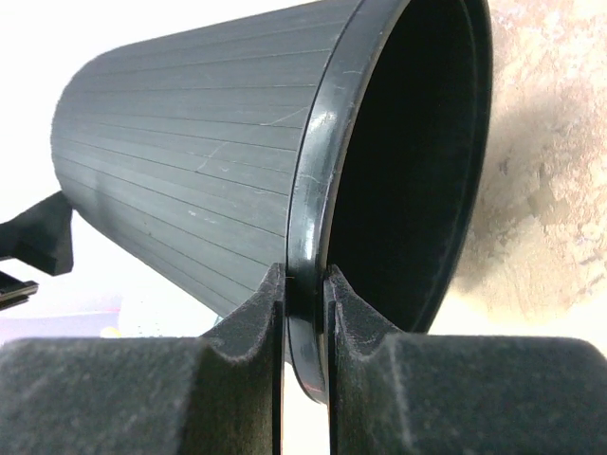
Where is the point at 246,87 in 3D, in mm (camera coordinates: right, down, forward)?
(-25, -57, 145)

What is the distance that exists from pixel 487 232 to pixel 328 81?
0.739 feet

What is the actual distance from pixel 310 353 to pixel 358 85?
0.092 metres

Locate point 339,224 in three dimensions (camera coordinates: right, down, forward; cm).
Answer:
(2.1, -0.6, 27.0)

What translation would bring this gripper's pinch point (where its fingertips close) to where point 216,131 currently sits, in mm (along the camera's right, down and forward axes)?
(-37, -57, 2)

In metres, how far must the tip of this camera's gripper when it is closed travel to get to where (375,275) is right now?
0.125

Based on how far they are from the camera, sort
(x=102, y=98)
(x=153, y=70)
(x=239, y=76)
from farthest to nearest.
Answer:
1. (x=102, y=98)
2. (x=153, y=70)
3. (x=239, y=76)

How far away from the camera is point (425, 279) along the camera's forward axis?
0.868 feet

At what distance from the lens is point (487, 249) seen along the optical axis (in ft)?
0.958

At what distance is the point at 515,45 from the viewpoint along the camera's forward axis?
279 mm

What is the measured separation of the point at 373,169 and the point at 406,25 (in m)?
0.096

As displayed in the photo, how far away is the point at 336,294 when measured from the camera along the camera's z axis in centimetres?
10.8

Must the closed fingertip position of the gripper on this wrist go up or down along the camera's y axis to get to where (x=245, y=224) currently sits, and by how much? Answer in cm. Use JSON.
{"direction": "up", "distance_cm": 1.9}

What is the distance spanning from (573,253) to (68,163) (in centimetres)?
35.4

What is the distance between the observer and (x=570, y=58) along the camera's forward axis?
25.3cm

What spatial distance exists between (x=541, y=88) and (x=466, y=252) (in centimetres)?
13.3

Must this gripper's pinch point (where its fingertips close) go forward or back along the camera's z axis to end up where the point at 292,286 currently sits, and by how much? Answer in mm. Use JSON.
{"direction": "back", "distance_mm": 20}

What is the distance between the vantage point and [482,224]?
296 millimetres

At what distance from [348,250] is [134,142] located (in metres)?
0.153

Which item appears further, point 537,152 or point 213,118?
point 537,152

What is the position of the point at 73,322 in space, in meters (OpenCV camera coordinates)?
(-0.593, 0.226, 0.923)

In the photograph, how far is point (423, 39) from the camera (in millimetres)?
201

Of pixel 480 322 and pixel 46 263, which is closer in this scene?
pixel 480 322

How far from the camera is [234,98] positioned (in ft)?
0.485

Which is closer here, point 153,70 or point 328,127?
point 328,127

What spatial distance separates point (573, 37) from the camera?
25.2 centimetres

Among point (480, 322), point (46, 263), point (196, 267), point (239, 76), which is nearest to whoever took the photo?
point (239, 76)
